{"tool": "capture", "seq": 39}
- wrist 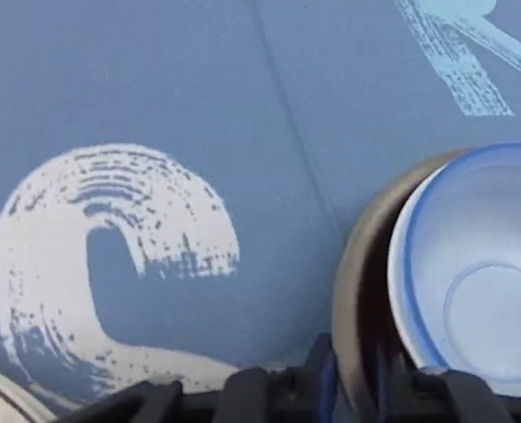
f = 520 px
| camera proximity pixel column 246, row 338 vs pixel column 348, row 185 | pixel column 246, row 338 |
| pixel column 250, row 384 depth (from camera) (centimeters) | 9.9 |
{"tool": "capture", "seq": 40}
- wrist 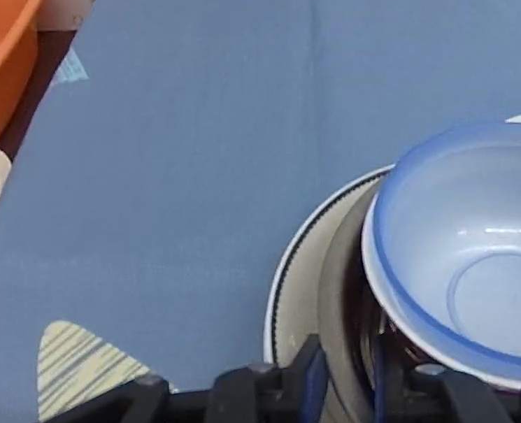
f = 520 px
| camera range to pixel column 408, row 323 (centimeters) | 13.4 |
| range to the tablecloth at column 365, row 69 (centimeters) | 33.2 |
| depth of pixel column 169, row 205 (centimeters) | 26.3 |
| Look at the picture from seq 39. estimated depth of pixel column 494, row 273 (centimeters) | 17.4 |
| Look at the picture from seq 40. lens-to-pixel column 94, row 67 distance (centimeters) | 33.0 |
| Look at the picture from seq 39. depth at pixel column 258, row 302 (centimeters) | 19.8 |
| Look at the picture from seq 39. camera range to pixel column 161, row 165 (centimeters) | 22.5 |
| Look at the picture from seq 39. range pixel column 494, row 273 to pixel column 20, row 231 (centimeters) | 18.8 |
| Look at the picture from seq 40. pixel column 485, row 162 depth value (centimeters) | 17.6 |
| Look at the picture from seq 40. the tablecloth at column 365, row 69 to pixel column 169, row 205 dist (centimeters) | 16.1 |
